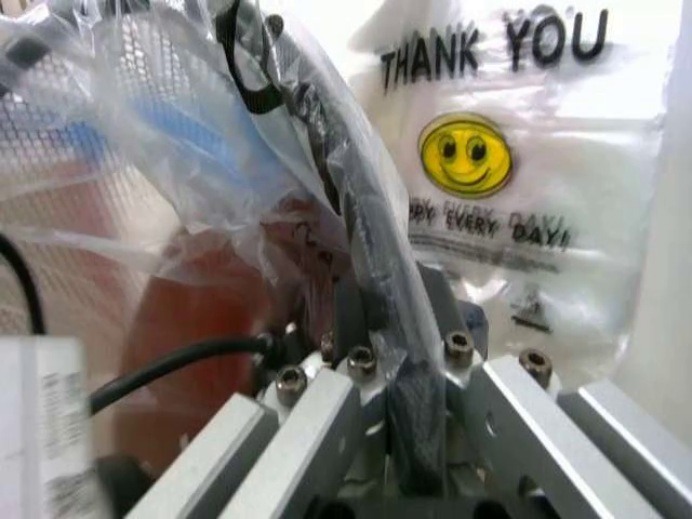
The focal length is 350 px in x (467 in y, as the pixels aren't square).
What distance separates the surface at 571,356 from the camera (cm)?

36.3 cm

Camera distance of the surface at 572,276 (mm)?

350 mm

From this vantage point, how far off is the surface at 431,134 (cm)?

42.0 cm

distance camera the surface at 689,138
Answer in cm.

32.5 cm

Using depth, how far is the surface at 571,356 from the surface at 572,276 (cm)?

6.5 cm

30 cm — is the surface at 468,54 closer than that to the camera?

nope

